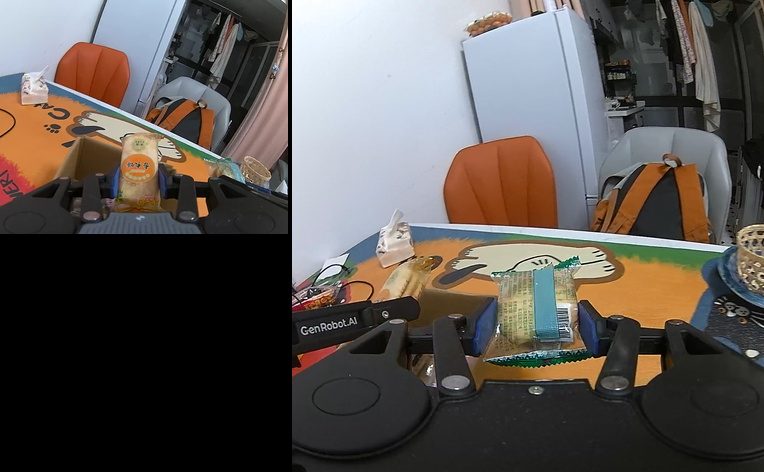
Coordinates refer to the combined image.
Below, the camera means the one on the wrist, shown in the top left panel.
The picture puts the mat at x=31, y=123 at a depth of 0.352 meters.
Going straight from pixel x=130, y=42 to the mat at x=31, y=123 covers 0.900 meters.
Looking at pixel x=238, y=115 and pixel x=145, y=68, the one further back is pixel x=238, y=115.
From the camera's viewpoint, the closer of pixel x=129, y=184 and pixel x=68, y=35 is pixel x=129, y=184.
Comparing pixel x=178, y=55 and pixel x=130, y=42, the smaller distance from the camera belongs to pixel x=130, y=42.
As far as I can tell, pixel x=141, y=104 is 1.210 meters from the camera.
